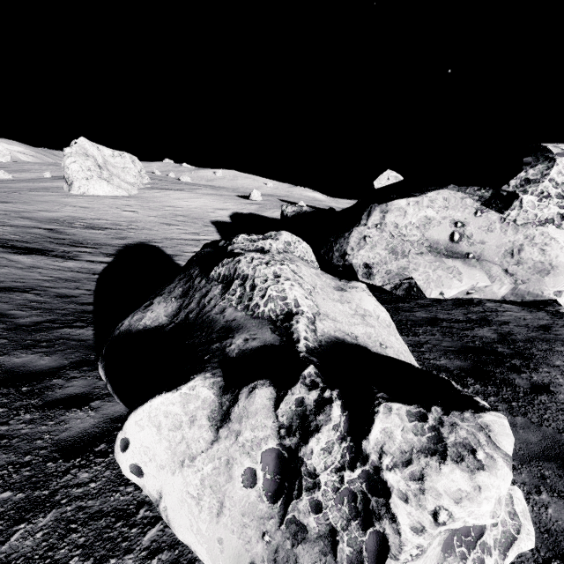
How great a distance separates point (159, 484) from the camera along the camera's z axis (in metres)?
2.41

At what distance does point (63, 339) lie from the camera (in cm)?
616

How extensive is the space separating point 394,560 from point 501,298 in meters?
14.3

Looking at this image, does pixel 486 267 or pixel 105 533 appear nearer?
pixel 105 533

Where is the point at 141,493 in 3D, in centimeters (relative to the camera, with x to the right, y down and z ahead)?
(-147, 221, 295)

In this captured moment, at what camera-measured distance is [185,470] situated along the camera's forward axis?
2.36m

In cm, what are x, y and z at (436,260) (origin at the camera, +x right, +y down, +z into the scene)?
(718, -100, 1309)

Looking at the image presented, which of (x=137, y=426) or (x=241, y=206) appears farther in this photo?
(x=241, y=206)

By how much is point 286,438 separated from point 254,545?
0.79m

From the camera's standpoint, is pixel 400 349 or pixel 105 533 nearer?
pixel 105 533

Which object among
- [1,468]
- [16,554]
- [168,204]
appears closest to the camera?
[16,554]

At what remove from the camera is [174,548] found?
2486 mm

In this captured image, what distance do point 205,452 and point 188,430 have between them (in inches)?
9.5

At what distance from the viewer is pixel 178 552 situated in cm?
246

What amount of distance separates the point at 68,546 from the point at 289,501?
200cm

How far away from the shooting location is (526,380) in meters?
6.70

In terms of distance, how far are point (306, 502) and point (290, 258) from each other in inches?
150

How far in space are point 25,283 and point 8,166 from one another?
86789 mm

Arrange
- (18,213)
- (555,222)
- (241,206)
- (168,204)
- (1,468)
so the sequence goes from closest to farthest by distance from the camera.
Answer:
(1,468) < (555,222) < (18,213) < (168,204) < (241,206)

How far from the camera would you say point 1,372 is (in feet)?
15.3

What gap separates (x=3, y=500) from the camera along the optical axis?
8.79 feet

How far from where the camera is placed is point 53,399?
4.17 m

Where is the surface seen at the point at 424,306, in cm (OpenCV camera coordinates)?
(661, 113, 1310)
